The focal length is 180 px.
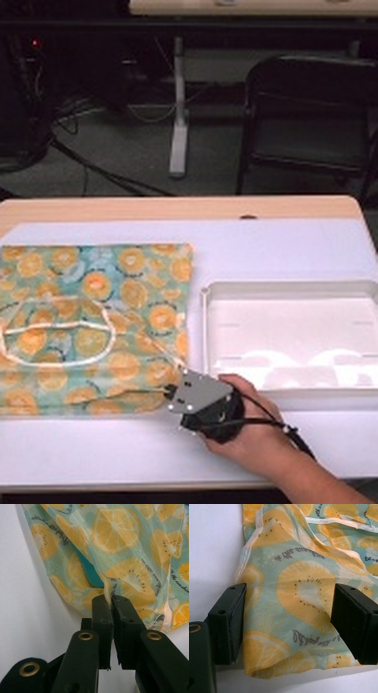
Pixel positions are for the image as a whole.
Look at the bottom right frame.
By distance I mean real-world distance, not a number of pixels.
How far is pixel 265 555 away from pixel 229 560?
0.043 meters

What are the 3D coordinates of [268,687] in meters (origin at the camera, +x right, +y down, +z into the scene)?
(-0.009, 0.051, 0.103)

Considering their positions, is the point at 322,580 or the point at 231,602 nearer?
the point at 231,602

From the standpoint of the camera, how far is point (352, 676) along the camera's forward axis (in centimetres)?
15.1

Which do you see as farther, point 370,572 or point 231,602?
point 370,572

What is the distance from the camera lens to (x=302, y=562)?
10.5 centimetres

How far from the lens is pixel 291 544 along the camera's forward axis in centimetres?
11.3

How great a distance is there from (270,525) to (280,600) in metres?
0.053

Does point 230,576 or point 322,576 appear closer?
point 322,576

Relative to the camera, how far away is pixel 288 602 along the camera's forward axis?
9.7 centimetres

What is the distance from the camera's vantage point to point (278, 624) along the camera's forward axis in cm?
9.3

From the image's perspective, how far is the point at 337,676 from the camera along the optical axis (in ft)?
0.465

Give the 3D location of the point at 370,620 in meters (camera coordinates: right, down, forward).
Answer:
(0.036, 0.009, 0.076)

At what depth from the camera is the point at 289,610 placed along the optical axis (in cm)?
9.6

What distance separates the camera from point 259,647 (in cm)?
8.7

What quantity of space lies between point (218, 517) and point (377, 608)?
0.138 m

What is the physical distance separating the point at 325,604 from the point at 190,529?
0.109m

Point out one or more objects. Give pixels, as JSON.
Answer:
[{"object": "fabric", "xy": [351, 548]}]
